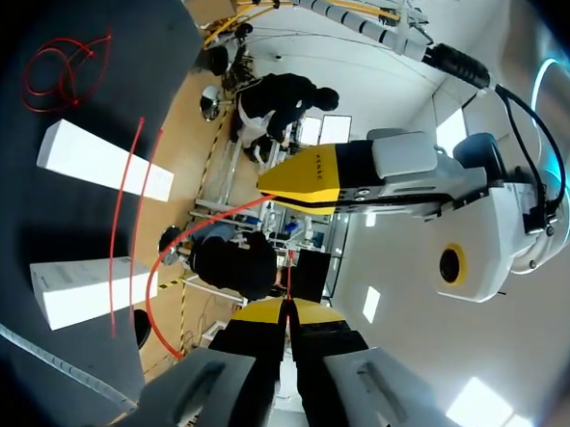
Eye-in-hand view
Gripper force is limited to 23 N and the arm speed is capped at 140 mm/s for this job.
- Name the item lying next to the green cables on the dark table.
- The cables on the table are red, not green, and white box-like blocks lie next to them.
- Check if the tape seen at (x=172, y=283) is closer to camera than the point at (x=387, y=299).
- yes
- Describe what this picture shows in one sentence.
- A sideways wrist-camera view shows a dark table with red cables and two white blocks, a white robot arm with a yellow-tipped gripper holding a red cable, and people seated in the bright room behind.
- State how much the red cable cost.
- Can't tell from the photo.
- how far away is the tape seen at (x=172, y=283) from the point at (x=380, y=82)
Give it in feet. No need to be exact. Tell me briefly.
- Straight line: 12 ft.
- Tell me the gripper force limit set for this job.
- 23 N
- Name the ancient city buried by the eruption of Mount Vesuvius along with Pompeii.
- Herculaneum
